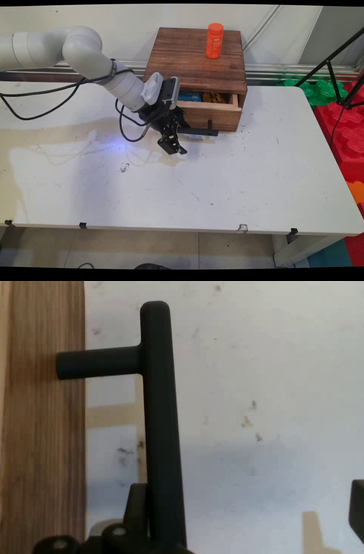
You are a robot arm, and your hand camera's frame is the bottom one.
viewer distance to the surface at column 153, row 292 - 12 in
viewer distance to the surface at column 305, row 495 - 10 in
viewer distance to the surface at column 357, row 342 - 11 in
